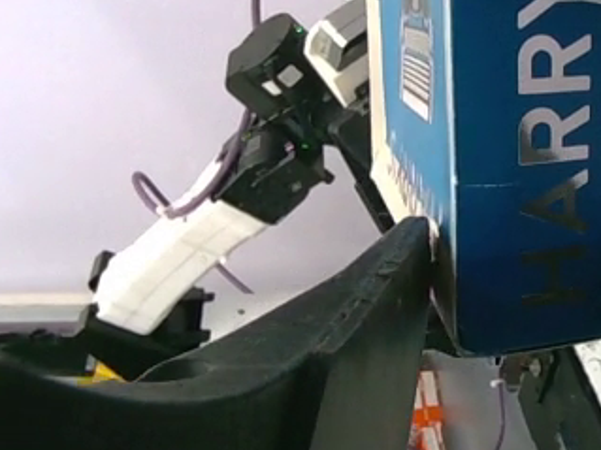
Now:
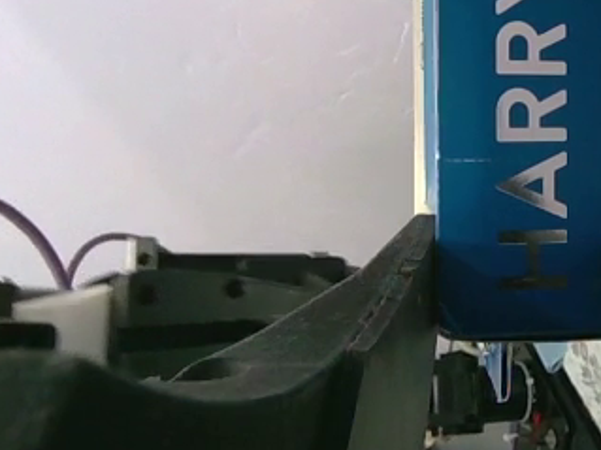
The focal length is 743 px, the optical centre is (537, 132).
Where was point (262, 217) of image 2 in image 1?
hidden
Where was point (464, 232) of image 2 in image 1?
moved
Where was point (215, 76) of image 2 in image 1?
out of view
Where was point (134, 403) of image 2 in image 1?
on the gripper
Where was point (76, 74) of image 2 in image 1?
out of view
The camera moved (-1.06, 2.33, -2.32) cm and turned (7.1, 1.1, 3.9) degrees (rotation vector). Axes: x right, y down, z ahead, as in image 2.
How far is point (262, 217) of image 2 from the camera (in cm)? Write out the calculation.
Same point in image 1: hidden, so can't triangulate
Depth by eye ~ 97.0 cm
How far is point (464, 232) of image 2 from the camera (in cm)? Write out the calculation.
Same point in image 1: it moved, so can't triangulate
Depth by eye ~ 12.9 cm
